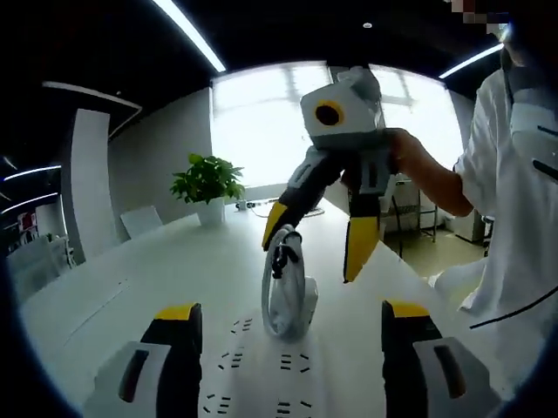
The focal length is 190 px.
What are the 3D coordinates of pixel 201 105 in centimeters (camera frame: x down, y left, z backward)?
(-161.8, 120.7, -203.5)

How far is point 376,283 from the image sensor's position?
23.6cm

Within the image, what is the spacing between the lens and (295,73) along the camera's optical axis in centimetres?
196.2

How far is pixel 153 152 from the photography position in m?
2.185

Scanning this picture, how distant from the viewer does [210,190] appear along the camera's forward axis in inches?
30.86

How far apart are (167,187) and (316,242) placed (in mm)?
2669

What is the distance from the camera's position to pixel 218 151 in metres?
2.256

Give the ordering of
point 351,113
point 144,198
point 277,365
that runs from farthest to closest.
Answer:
point 144,198 → point 351,113 → point 277,365

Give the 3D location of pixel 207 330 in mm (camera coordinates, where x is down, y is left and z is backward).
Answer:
(137, 100, -184)

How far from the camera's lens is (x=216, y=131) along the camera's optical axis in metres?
2.199

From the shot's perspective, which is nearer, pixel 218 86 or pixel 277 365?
pixel 277 365

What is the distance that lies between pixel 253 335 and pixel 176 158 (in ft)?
9.086

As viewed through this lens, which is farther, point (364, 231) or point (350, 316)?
point (350, 316)

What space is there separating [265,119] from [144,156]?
81.12 inches

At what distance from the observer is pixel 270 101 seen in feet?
6.838

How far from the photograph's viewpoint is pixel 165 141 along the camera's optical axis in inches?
84.52

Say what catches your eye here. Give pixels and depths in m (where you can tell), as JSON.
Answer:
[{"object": "potted plant", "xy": [207, 183], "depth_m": 0.780}, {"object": "bundled white cable", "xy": [284, 287]}, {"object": "white power strip", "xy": [262, 387]}, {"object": "white desk", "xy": [131, 278]}]

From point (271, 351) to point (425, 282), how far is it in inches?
9.01
